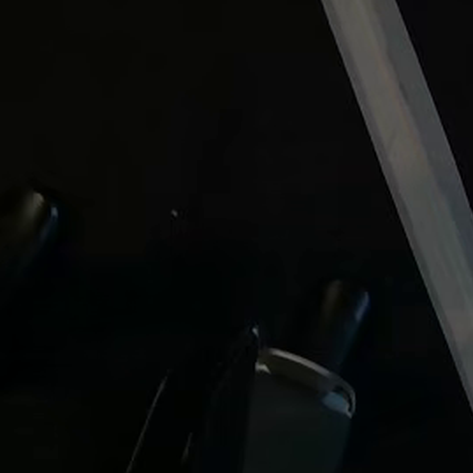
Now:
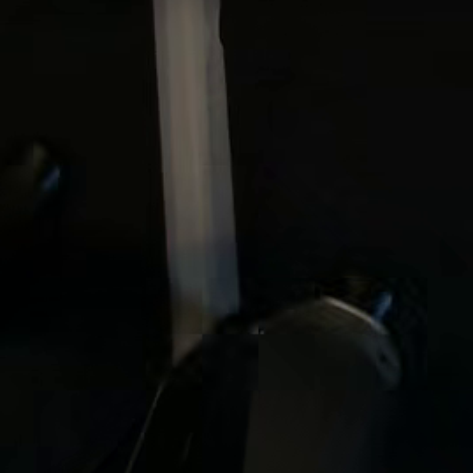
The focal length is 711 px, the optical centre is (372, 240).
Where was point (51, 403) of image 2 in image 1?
[279, 197]
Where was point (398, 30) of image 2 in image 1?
out of view
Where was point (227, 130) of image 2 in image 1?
out of view
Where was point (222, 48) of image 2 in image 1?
out of view
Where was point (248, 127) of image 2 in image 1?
out of view
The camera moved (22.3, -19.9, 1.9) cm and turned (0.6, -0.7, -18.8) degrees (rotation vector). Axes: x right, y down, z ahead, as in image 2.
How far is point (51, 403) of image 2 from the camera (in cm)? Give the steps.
Same point in image 1: (279, 197)
Lens distortion: small
Without the rotation = (279, 197) rotated by (-0.6, 0.7, 18.8) degrees = (305, 178)
Parallax in x = 305 - 51 = 254 px
Pixels from centre = 305 - 372 = -67 px
Depth = (focal length * move right - pixels from centre * move ahead) / parallax = (711 * 22.3 - (-67) * 1.9) / 254 = (15855.3 - (-127.3)) / 254 = 15982.6 / 254 = 62.9 cm
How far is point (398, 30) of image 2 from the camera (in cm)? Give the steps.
Same point in image 1: out of view, so can't triangulate
Depth: about 61.0 cm
